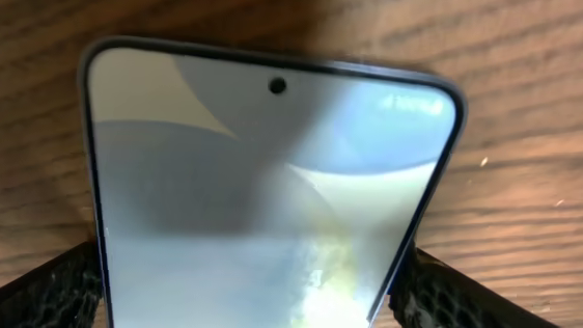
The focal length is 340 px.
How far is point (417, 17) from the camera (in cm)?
6.6
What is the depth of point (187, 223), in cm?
8.3
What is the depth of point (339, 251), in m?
0.087
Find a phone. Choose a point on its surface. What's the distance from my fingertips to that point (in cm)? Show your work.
Where the fingertips would meet: at (248, 261), depth: about 9.5 cm
Phone: at (268, 158), depth: about 7.5 cm
Ahead = object depth - fingertip depth = 7.5 - 9.5 = -2.0 cm
Right of the fingertips: about 0.5 cm
Down from the fingertips: about -3.0 cm
Total distance = sqrt(ahead^2 + right^2 + down^2) = sqrt((-2.0)^2 + 0.5^2 + (-3.0)^2) = 3.6 cm
